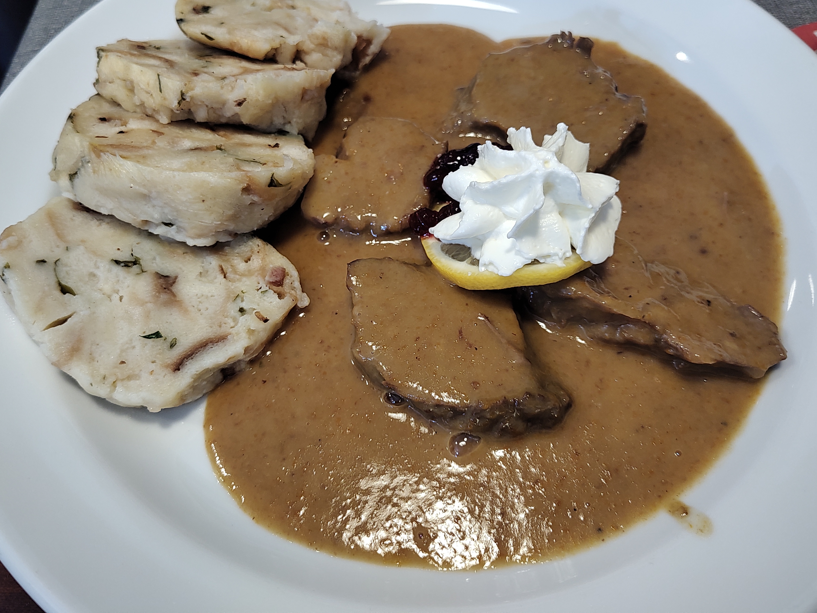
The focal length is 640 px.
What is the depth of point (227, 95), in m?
0.212
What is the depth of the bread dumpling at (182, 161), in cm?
20.4
